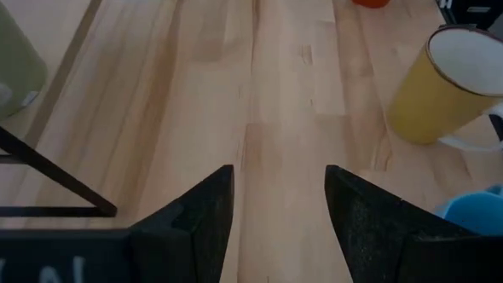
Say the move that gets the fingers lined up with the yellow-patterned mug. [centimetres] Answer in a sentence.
The in-plane displacement between the gripper axis and the yellow-patterned mug amounts to 19.3cm to the right and 2.1cm up.
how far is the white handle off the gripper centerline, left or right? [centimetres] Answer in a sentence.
The lateral shift required before the jaws line up with the white handle is 22.0cm to the right.
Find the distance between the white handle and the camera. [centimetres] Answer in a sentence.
The depth of the white handle is 25.9cm.
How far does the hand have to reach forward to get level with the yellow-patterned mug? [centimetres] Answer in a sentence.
Along the gripper's pointing direction, the yellow-patterned mug lies ahead of the fingertips by 17.5cm.
